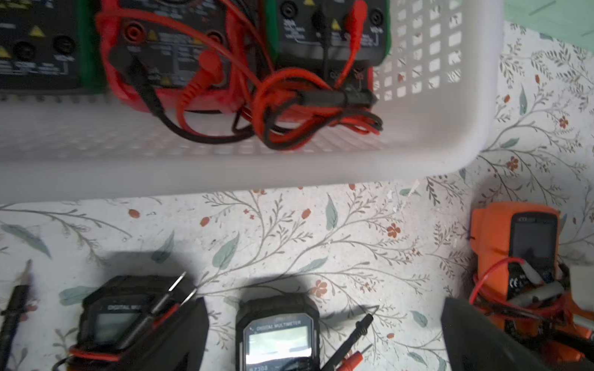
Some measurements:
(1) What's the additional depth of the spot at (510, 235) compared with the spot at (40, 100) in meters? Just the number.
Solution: 0.030
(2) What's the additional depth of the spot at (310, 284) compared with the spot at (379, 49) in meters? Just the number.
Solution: 0.082
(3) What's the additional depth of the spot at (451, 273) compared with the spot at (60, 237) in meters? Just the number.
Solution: 0.062
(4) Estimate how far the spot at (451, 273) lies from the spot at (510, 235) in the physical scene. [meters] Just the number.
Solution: 0.069
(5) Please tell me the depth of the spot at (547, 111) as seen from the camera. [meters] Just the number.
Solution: 0.259
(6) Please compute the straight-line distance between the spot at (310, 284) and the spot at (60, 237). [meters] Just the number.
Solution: 0.188
